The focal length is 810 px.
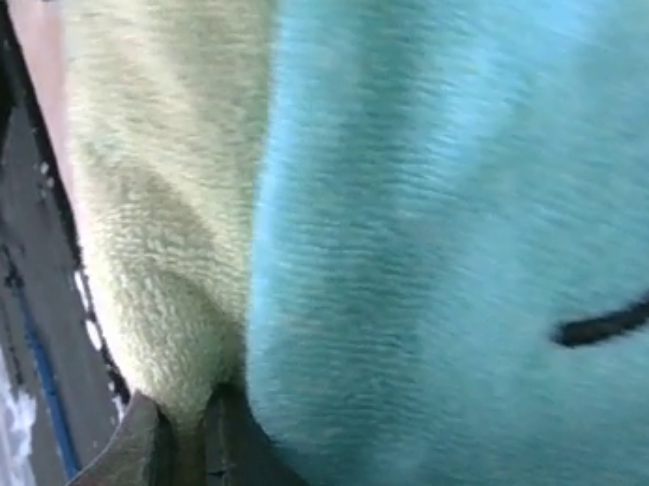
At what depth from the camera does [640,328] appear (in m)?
0.090

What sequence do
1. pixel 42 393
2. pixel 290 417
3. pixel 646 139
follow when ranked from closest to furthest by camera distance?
1. pixel 646 139
2. pixel 290 417
3. pixel 42 393

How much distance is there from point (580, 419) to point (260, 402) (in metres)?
0.044

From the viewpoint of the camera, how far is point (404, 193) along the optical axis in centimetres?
10.7

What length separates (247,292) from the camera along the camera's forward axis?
4.78 inches

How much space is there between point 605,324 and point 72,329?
8.73 inches

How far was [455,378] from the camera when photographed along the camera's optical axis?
106 millimetres

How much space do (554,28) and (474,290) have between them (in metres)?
0.032

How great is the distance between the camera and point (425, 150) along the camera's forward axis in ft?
0.344

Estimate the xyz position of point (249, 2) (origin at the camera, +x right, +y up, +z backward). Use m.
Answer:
(-0.011, 0.033, -0.112)

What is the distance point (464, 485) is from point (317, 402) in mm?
23

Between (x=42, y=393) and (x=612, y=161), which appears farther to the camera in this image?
(x=42, y=393)

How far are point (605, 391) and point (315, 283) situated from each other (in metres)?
0.039

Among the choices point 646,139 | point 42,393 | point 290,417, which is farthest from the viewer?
point 42,393

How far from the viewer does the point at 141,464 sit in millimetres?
99

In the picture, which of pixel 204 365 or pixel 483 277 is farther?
pixel 204 365

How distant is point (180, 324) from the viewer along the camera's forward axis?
0.125 m

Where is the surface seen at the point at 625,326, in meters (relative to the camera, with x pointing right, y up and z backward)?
(0.032, -0.009, -0.091)

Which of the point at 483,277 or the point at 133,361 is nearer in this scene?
the point at 483,277

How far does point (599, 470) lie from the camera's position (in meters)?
0.095

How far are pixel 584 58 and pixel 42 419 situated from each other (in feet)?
0.896

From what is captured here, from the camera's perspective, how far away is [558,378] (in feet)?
0.316

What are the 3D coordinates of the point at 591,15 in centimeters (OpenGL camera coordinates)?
(2.8, 2.4, -9.1)
